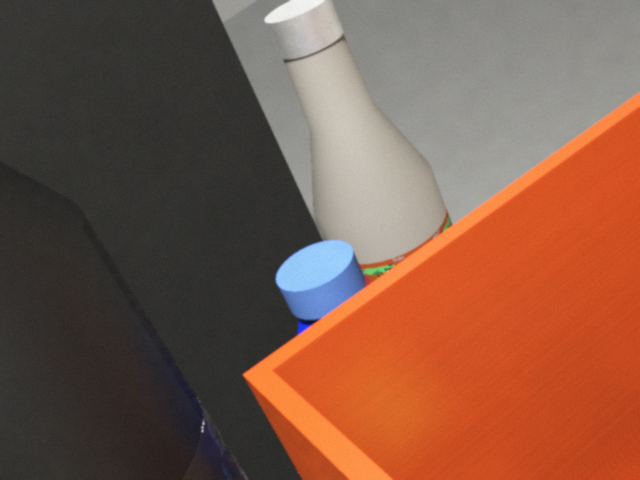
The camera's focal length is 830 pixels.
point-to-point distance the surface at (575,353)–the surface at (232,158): 378 mm.
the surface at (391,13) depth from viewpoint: 4080 mm.
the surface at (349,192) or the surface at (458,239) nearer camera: The surface at (458,239).
